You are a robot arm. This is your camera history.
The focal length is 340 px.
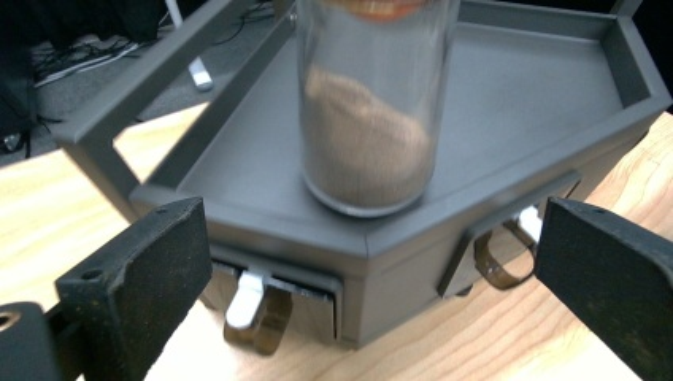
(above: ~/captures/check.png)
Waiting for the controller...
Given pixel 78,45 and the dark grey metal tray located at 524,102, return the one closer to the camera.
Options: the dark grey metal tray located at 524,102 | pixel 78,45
the dark grey metal tray located at 524,102

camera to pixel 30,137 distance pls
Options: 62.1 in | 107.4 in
62.1 in

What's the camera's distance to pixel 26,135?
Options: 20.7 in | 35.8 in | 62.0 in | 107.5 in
62.0 in

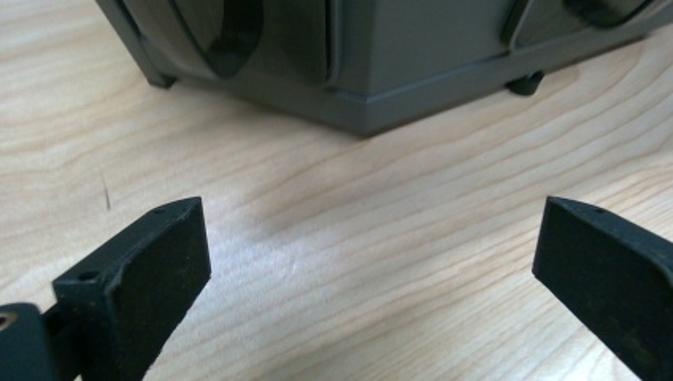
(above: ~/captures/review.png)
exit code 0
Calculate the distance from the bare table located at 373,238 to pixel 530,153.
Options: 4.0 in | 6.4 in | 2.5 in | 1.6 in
4.0 in

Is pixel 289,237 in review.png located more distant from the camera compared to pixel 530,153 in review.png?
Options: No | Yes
No

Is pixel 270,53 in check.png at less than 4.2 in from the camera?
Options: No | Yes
No

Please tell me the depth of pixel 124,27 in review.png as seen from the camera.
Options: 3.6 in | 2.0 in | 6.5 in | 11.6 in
6.5 in

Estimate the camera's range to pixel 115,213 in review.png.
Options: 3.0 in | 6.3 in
6.3 in

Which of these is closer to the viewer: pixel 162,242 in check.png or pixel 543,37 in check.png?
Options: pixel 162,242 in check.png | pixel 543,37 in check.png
pixel 162,242 in check.png

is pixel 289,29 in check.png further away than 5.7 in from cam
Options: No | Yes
Yes

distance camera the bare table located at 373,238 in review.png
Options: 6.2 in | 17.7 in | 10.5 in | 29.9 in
6.2 in

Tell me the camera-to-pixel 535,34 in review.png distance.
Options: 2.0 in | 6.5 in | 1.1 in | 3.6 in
6.5 in

